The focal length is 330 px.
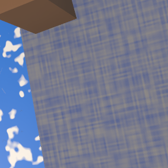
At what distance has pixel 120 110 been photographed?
16.1cm

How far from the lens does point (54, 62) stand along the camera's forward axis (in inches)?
6.86

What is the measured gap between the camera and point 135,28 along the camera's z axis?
160mm

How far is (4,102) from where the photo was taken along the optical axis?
18.6cm

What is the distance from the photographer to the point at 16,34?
7.31 inches

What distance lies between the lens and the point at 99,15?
0.167 meters

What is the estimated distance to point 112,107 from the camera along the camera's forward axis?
16.2 cm
